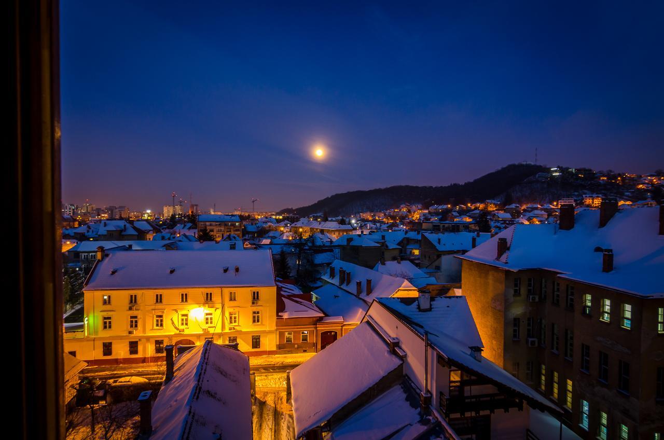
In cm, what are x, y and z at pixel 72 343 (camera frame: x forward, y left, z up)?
(2338, 1824, -865)

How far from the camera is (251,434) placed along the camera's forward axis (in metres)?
12.1

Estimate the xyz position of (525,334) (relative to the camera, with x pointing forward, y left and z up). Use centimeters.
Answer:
(2038, -1183, -700)

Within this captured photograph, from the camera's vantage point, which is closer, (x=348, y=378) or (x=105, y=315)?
(x=348, y=378)

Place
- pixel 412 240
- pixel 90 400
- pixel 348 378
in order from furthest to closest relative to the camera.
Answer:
pixel 412 240, pixel 90 400, pixel 348 378

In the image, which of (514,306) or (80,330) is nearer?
(514,306)

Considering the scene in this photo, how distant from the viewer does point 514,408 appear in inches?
520

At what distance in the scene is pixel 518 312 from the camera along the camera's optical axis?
20.4m

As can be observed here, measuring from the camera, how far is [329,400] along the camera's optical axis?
43.9ft

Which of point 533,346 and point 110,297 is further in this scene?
point 110,297

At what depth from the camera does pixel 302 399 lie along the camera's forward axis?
568 inches

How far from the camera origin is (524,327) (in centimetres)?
2038

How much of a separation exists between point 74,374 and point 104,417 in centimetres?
267

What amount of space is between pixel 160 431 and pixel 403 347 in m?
9.34

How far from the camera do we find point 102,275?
25.0 metres

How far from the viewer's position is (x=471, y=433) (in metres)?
12.5

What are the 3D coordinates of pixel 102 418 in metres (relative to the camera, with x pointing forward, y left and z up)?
(15.44, 10.65, -9.23)

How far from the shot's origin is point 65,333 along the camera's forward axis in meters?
26.1

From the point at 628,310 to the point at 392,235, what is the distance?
5775cm

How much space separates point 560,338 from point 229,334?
71.5 feet

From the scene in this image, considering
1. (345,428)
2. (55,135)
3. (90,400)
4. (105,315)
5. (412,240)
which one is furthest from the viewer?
(412,240)

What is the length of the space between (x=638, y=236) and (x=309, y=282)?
38.9 metres

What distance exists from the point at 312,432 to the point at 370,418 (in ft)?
8.06
